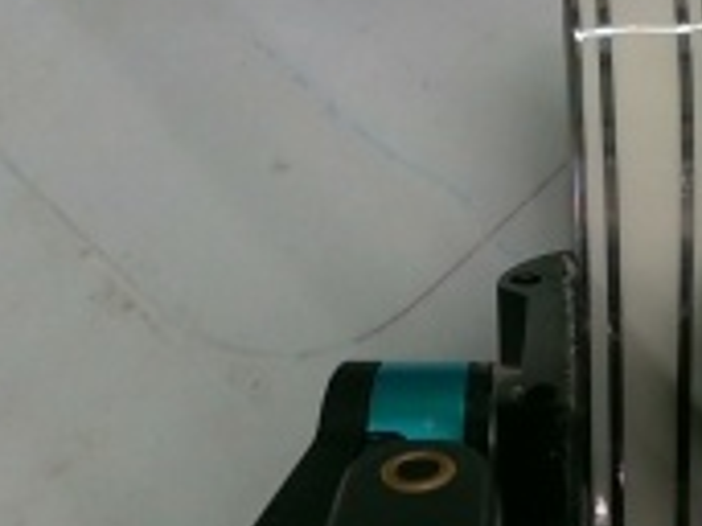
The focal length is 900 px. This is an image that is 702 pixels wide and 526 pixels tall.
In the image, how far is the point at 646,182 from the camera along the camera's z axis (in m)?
0.087

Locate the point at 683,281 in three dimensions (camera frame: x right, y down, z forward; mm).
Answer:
(33, 2, 85)

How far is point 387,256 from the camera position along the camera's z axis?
11.9 cm

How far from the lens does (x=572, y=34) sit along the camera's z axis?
8.9cm

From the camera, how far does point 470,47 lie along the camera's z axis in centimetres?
12.5

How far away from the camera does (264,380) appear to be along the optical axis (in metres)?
0.119

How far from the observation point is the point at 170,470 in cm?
11.8

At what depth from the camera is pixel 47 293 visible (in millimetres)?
132

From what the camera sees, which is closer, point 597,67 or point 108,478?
point 597,67

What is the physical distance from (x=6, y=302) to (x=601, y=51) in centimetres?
8.7

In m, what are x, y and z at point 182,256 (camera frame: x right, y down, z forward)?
(-0.021, -0.001, 0.128)

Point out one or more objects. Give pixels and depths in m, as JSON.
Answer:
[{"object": "cream key fob", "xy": [642, 277], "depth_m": 0.086}]

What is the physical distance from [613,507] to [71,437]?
0.238ft

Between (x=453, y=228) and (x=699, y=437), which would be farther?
(x=453, y=228)

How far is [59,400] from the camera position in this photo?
0.126m

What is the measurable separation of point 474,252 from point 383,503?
0.056 meters

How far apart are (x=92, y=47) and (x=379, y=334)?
2.48 inches
